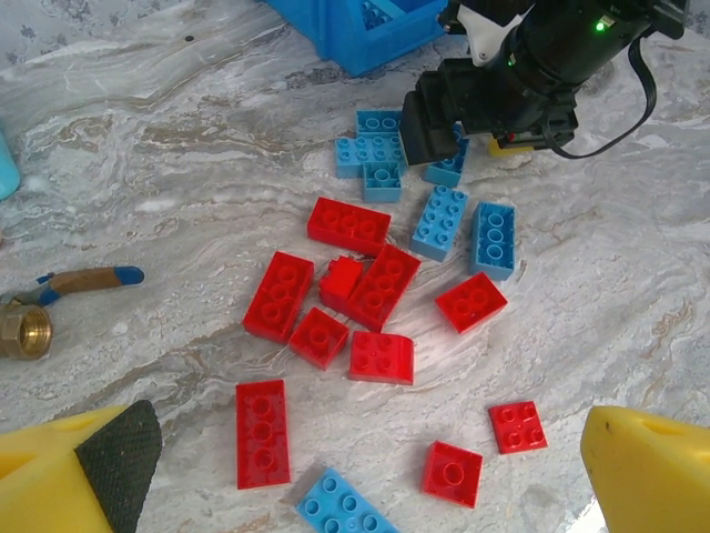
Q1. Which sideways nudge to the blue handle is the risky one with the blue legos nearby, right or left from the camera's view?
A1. right

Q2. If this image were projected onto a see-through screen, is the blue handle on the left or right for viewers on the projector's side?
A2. left

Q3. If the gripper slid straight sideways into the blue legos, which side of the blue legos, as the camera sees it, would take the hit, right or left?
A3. left

